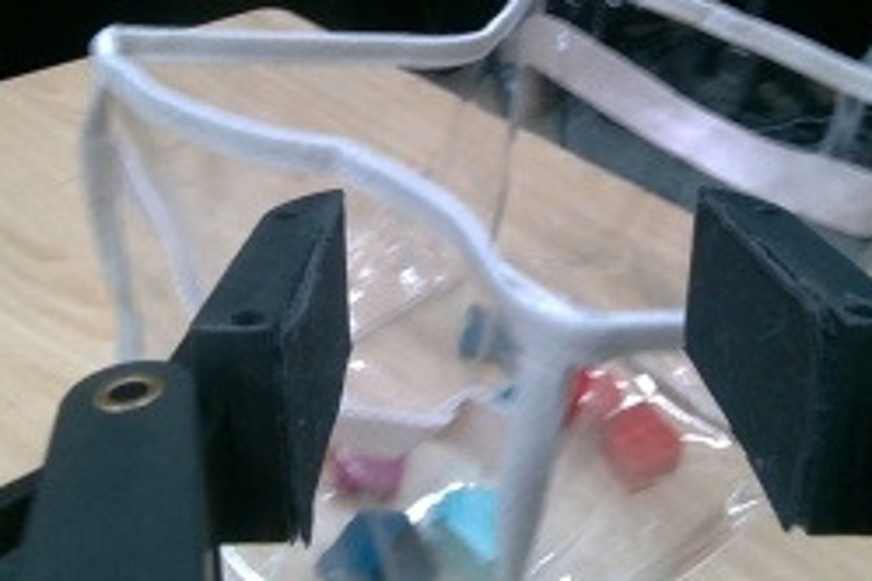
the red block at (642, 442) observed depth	38 centimeters
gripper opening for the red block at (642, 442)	4 centimeters
